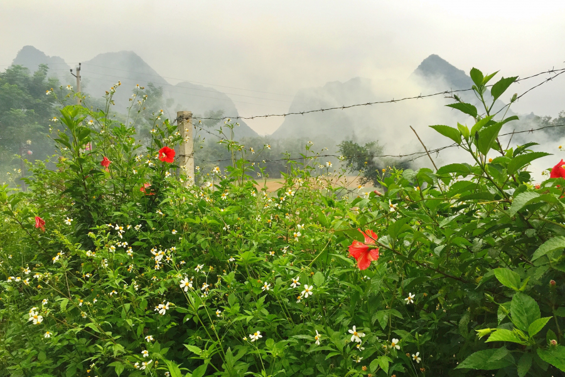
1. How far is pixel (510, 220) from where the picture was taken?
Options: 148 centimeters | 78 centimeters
78 centimeters
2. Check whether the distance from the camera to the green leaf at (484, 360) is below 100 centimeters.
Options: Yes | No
Yes
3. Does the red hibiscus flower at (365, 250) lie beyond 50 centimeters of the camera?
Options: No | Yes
Yes
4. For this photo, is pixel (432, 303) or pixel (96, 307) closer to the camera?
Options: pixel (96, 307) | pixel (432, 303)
pixel (432, 303)
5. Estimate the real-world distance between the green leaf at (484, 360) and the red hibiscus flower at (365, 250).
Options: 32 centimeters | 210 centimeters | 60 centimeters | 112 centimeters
32 centimeters
